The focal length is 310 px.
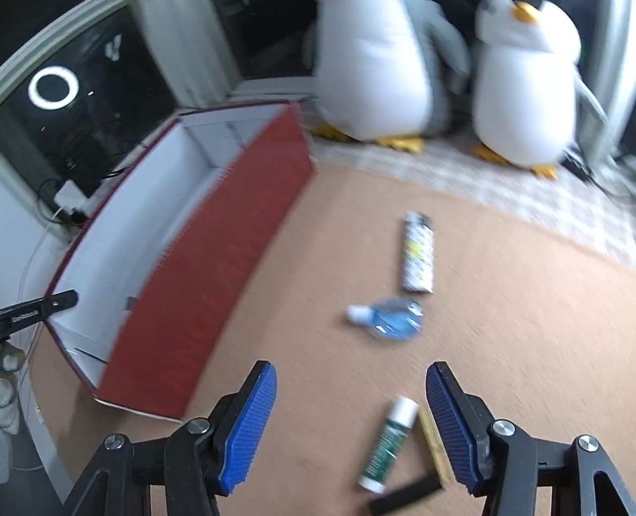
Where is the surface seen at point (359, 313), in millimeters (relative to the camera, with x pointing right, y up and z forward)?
(32, -43, 235)

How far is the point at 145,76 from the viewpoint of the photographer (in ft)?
1.607

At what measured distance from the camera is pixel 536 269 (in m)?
0.224

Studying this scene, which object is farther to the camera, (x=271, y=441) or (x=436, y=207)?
(x=436, y=207)

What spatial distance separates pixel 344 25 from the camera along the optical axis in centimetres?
26.2

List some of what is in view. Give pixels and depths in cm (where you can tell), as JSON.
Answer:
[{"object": "yellow strip", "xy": [433, 444]}, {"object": "small blue bottle", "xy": [393, 318], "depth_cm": 22.7}, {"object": "box", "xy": [210, 261], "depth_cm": 24.1}, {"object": "lighter", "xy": [418, 254], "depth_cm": 25.3}, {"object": "green-and-white tube", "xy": [388, 444], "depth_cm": 17.2}, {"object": "black stick", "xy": [408, 494], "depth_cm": 14.9}]

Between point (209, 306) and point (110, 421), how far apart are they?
196mm

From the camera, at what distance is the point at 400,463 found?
17.2 cm

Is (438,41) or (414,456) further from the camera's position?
(438,41)

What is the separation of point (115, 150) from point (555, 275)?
73.9 centimetres

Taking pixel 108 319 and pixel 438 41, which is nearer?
pixel 438 41

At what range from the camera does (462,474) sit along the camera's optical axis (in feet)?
0.189

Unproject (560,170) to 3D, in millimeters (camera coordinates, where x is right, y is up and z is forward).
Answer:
(296, 120, 282)

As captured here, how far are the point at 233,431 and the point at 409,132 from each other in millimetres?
359

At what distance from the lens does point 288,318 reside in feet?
0.855

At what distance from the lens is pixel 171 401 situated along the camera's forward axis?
21.4 cm

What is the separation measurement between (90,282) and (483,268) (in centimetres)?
42.4

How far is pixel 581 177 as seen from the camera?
0.264 m
